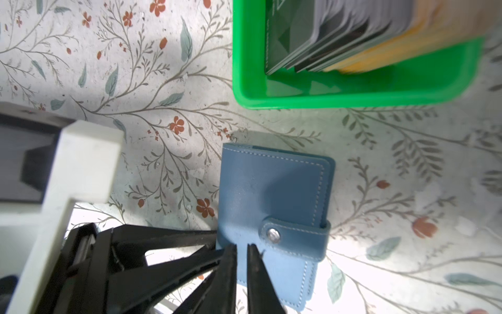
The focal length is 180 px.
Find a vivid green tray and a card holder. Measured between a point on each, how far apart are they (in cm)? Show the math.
Vivid green tray: pixel (429, 79), depth ≈ 7.1 cm
Card holder: pixel (274, 183), depth ≈ 11.6 cm
Offset in the image plane ≈ 7.2 cm
Depth offset = 11.6 - 7.1 = 4.5 cm
Total distance = √(offset in the image plane² + depth offset²) = √(7.2² + 4.5²) = 8.5 cm
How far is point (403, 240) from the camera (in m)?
0.112
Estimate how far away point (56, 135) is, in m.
0.066
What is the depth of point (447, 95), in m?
0.066
